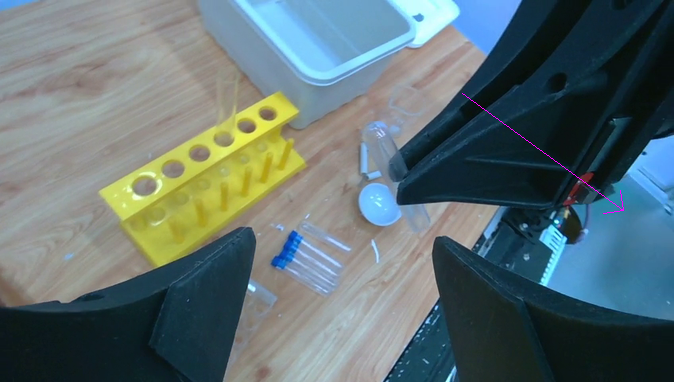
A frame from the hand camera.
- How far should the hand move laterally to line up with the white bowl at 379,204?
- right: 1.9 in
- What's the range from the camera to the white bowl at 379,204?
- 19.6 in
